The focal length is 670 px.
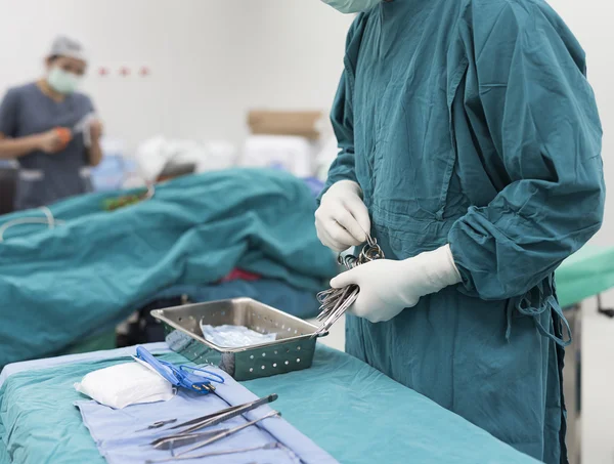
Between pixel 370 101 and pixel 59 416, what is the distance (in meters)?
0.79

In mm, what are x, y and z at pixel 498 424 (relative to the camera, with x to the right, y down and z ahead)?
(325, 326, 1136)

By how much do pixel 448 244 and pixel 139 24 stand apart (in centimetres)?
504

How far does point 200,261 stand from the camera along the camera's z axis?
9.39ft

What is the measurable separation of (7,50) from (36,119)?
1589 mm

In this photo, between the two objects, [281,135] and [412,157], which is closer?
[412,157]

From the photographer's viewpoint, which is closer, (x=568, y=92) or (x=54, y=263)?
(x=568, y=92)

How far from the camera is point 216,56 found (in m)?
5.90

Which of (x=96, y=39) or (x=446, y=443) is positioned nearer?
(x=446, y=443)

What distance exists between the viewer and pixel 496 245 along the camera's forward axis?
3.37ft

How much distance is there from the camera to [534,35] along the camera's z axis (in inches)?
40.1

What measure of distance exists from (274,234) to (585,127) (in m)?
2.22

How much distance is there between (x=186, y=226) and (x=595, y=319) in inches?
76.4

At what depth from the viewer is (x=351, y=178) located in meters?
1.51

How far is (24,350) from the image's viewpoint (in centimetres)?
250

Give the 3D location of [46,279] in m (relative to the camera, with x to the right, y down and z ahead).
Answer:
(-1.00, 0.18, 2.59)

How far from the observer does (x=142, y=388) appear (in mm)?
1056

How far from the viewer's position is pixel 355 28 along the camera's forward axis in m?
1.45

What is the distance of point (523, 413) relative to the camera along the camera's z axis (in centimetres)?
114

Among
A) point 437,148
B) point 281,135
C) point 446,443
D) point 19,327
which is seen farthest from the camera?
point 281,135

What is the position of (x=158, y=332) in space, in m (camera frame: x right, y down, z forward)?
(-0.63, 0.42, 2.83)

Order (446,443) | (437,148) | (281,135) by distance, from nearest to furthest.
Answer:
(446,443)
(437,148)
(281,135)

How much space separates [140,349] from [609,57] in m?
2.07
